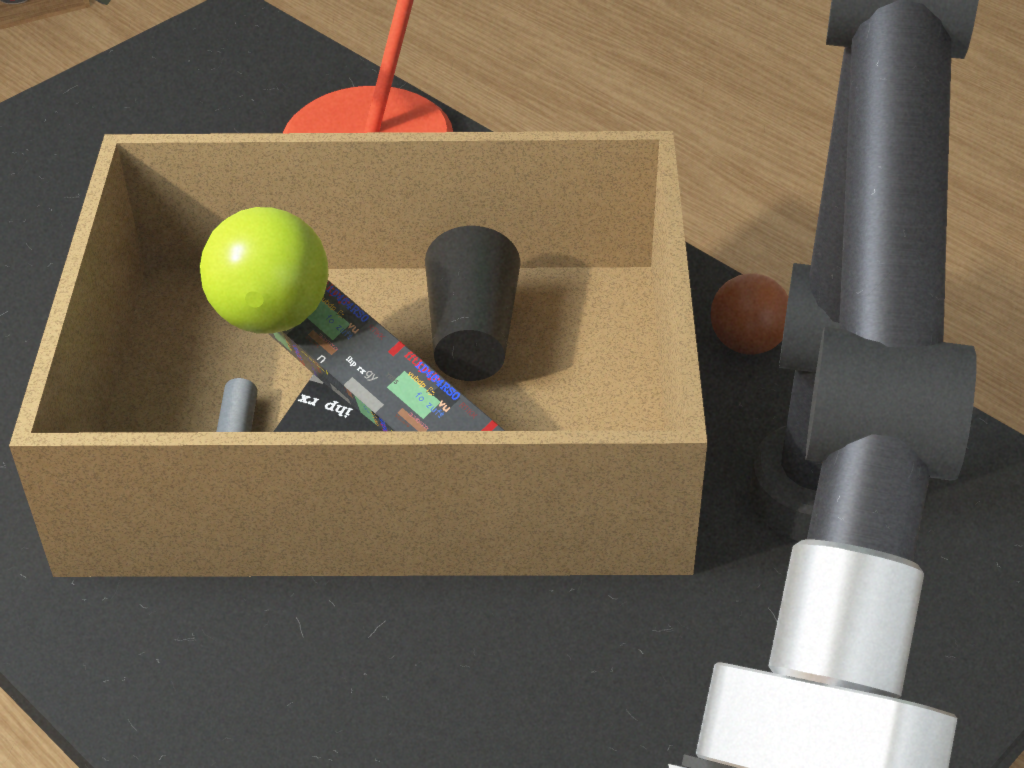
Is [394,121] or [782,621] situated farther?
[394,121]

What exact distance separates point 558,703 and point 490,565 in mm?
104

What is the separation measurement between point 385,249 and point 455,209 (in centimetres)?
6.5

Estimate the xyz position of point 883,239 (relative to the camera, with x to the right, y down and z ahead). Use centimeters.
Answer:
(16.8, -6.5, 73.7)

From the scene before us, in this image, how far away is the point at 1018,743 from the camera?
3.047ft

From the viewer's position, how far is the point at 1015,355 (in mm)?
2232

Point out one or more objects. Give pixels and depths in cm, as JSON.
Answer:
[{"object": "ball", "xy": [750, 313], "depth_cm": 111.3}]

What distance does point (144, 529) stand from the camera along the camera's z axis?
0.985 meters

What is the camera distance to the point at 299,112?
133.7 centimetres

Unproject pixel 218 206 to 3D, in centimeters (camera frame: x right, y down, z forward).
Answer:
(-21.3, -12.9, 117.8)

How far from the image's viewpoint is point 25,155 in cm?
132.9

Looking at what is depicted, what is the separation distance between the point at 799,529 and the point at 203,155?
0.488 meters

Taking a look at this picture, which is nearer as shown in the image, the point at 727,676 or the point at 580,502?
the point at 727,676

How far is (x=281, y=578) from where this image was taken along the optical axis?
1015 millimetres

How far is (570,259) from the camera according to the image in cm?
121.2

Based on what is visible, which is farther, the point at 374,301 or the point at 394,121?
the point at 394,121

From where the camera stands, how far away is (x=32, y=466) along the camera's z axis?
0.946m

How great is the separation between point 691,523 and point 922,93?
324mm
